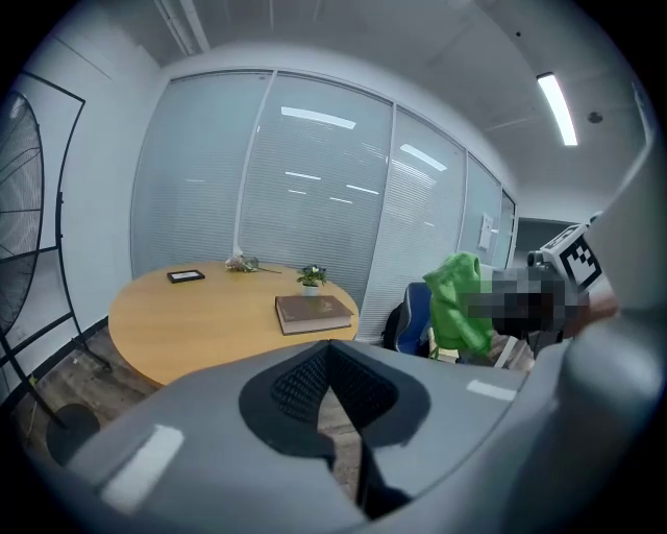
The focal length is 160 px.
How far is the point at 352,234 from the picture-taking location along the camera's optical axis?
122.7 centimetres

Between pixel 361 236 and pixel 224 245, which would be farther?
pixel 361 236

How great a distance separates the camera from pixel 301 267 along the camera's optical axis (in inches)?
46.36

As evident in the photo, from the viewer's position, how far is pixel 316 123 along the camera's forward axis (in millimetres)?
967

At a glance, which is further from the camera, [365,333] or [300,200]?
[365,333]

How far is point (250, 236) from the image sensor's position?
104.4 centimetres

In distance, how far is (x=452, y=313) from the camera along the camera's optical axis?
18.0 cm

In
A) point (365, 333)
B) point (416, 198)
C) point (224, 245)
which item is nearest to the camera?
point (224, 245)

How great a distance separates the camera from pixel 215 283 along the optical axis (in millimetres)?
585

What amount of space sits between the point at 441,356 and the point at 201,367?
39.26 inches

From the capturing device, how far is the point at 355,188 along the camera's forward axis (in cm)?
115.6

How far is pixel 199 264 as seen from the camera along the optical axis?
763 mm

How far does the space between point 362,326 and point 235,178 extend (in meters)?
1.631

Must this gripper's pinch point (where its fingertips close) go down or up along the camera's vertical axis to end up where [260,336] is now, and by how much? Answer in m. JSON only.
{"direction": "down", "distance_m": 0.127}

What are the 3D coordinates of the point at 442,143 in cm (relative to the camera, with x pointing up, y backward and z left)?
(134.4, -125.9, -121.7)

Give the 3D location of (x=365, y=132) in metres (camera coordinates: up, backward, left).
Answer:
(1.100, -1.066, -0.277)

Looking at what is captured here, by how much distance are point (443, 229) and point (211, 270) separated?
2018 millimetres

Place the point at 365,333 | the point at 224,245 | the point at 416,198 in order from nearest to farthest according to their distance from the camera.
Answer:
the point at 224,245
the point at 416,198
the point at 365,333

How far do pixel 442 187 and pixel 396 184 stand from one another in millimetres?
624

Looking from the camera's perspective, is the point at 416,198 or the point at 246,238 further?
the point at 416,198

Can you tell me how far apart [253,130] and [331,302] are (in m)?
1.295

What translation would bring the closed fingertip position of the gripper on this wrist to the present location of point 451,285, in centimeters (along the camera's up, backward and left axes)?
(2.7, -7.0, -15.2)

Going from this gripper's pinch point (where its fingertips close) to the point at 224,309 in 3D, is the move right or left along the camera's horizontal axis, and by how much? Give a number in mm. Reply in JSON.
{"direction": "left", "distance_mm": 345}

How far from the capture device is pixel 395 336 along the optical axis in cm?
89.0

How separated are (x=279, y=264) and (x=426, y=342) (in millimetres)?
1115

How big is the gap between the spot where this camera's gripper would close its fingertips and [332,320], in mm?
361

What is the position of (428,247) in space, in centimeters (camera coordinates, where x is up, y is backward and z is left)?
(17.8, -144.7, -98.5)
